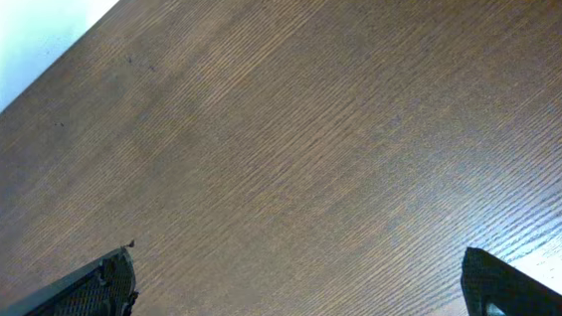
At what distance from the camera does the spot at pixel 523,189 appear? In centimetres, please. I'd say 25.7 centimetres.
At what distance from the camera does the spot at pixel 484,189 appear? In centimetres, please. I'd say 26.2 centimetres.
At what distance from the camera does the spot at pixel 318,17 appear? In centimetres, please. I'd say 28.9 centimetres.
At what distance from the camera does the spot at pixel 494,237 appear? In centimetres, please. I'd say 26.0 centimetres.
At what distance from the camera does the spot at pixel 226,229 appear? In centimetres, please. I'd say 29.8 centimetres.
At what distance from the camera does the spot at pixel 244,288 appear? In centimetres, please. I'd say 29.3 centimetres.
